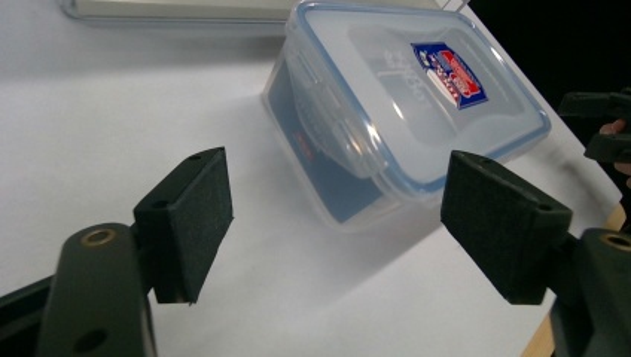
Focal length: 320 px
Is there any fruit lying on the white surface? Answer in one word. No
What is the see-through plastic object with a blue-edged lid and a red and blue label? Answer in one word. Container
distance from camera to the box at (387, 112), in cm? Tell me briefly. That's 15.6 cm.
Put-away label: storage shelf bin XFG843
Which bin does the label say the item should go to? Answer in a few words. Bin XFG843
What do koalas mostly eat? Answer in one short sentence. Koalas mostly eat eucalyptus leaves.
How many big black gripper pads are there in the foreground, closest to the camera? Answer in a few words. Two pads
